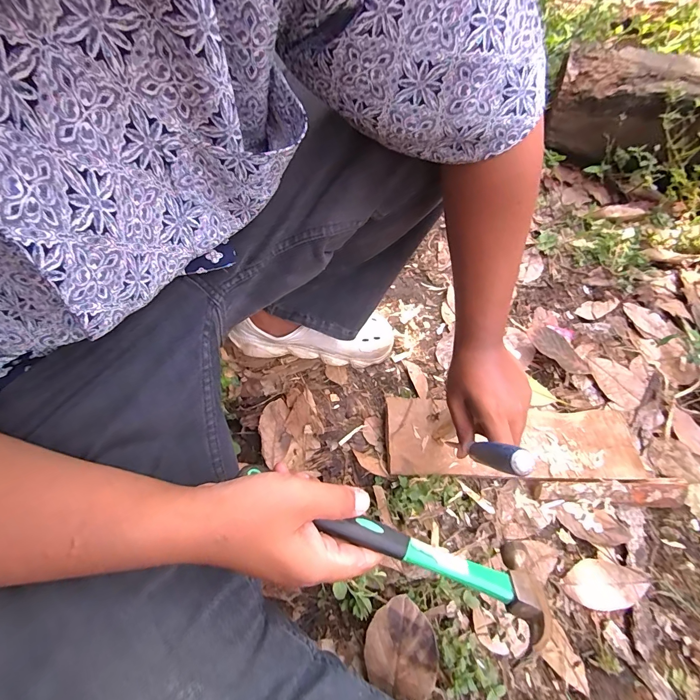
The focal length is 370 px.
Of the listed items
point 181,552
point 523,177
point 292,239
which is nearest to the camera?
point 181,552

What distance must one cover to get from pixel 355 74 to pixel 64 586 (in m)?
0.357

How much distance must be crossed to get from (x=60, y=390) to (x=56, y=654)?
0.163 meters

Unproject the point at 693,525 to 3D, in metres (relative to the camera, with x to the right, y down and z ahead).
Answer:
(0.520, 0.266, 0.563)

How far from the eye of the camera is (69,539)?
0.673 feet

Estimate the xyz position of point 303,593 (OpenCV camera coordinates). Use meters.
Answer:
(-0.058, 0.304, 0.465)

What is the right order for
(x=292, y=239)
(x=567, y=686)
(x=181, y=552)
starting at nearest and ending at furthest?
(x=181, y=552) → (x=292, y=239) → (x=567, y=686)

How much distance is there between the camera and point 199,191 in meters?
0.246

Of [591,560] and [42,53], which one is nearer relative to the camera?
[42,53]

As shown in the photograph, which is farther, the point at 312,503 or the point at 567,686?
the point at 567,686

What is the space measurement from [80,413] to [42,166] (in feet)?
0.587

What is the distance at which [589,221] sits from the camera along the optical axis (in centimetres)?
83.0

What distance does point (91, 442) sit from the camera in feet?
0.885

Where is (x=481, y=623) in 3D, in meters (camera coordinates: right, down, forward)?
(0.159, 0.332, 0.451)

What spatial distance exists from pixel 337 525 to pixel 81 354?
236mm

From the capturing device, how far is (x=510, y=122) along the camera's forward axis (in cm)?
25.7

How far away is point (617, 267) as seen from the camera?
0.776m

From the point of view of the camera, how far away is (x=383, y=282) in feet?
1.674

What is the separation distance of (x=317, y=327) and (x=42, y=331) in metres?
0.333

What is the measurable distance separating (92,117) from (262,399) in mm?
431

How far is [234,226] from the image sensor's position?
28.7cm

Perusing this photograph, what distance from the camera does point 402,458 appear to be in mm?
531

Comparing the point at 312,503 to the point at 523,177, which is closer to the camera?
the point at 312,503
